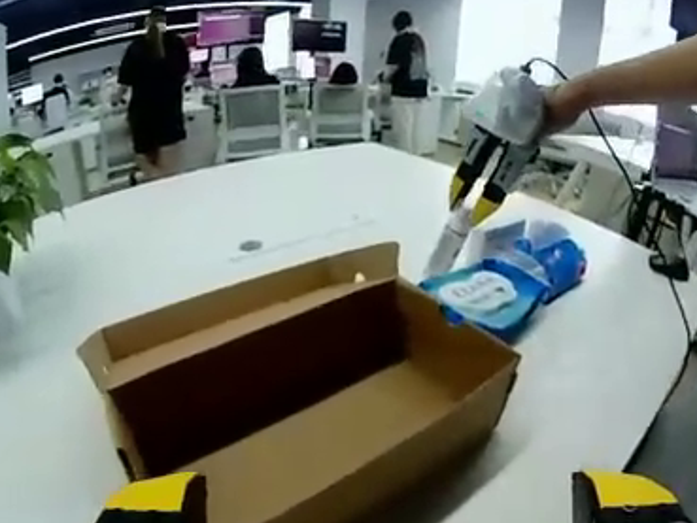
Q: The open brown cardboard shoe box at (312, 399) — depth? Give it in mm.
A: About 360 millimetres.
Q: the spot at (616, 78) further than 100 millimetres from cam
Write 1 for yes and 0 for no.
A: 1
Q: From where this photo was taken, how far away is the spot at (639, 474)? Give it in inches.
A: 10.1 inches.
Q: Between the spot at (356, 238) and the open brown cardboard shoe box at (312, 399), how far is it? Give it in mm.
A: 361 millimetres
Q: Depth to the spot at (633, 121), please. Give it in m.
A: 3.543 metres from the camera.
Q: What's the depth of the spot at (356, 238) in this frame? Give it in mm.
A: Its depth is about 677 millimetres.
